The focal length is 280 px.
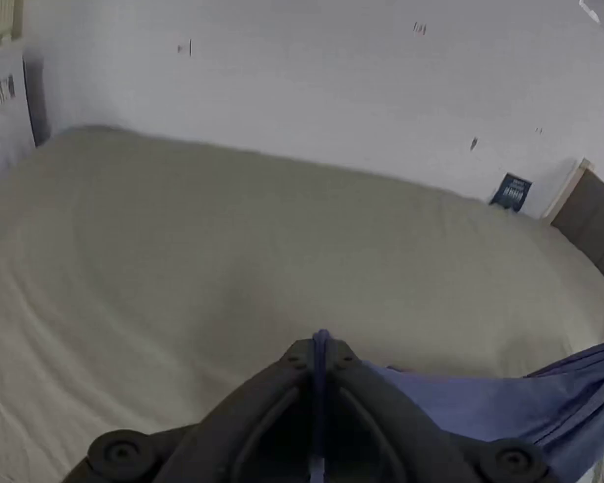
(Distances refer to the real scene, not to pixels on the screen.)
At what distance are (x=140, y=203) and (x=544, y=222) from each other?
1.470m

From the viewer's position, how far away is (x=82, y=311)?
0.327 metres

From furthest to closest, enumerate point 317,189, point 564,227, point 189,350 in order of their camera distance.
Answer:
1. point 564,227
2. point 317,189
3. point 189,350

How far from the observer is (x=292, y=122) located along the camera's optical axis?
0.793 metres

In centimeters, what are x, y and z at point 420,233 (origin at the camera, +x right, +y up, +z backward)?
(29.3, 1.8, -64.8)

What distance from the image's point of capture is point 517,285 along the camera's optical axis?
0.564m

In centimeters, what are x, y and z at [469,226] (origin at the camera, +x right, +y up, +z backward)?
(49.6, 4.0, -73.0)

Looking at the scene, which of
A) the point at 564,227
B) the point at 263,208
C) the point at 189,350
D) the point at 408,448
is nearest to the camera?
the point at 408,448

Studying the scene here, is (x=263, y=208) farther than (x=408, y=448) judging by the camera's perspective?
Yes

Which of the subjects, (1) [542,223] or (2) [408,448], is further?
(1) [542,223]

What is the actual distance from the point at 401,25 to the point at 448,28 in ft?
0.489

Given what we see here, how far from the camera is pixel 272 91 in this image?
728 mm

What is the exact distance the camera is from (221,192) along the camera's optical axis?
0.610m

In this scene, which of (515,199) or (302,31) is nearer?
(302,31)

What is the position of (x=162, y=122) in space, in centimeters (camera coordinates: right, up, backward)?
(-45.9, 38.0, -78.3)

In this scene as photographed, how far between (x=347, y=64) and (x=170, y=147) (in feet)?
1.833

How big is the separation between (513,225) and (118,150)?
1.316 meters

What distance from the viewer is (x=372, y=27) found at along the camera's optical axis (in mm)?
591

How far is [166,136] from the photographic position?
801 millimetres

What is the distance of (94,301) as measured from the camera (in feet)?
1.126

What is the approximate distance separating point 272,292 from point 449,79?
2.590ft

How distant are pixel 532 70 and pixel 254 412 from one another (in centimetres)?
112.4

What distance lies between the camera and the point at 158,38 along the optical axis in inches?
23.77
